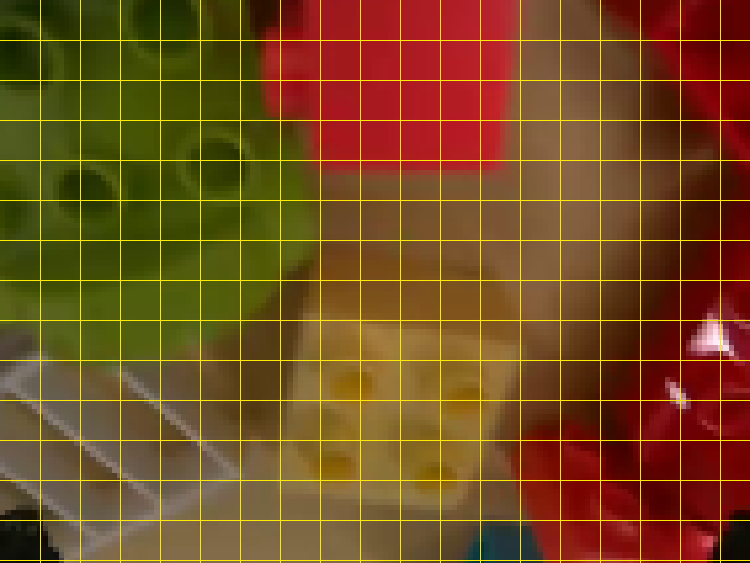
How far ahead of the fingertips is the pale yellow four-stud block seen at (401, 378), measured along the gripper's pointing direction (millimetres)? Estimated 18 millimeters.
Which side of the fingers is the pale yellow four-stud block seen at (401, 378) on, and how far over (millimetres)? 3 millimeters to the right.
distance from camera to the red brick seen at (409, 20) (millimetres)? 67 millimeters or so.
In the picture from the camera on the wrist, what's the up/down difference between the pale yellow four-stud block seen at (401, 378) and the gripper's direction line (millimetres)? Around 16 millimeters up, I think.
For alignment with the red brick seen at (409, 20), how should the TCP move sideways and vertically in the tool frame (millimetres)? Move the gripper 3 millimeters to the right and 67 millimeters up.
